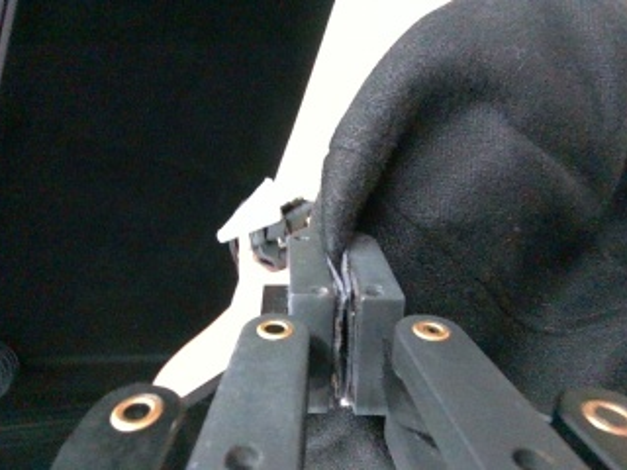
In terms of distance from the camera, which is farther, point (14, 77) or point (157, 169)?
point (157, 169)

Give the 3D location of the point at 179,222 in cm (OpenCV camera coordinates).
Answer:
(-40.5, -3.8, 126.1)

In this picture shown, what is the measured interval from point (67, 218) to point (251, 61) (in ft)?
2.19

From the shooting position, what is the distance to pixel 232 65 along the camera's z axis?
3.879 feet

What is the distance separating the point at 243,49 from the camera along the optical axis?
3.887 ft

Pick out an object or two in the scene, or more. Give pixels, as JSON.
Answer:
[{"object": "cloth", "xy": [524, 196]}]

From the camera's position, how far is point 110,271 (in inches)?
47.49

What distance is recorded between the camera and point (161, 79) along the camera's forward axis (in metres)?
1.10

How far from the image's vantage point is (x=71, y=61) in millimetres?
976

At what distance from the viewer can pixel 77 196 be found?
1088mm

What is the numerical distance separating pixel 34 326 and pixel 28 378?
15.3 cm

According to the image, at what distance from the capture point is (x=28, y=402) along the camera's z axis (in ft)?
3.65

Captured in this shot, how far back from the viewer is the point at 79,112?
1.02m

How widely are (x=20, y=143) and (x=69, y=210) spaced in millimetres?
198

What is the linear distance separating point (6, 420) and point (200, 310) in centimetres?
59.7

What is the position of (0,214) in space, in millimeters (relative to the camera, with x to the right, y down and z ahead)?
(-776, -51, 1007)

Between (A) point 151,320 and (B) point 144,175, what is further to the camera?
(A) point 151,320

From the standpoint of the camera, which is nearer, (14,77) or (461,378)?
(461,378)
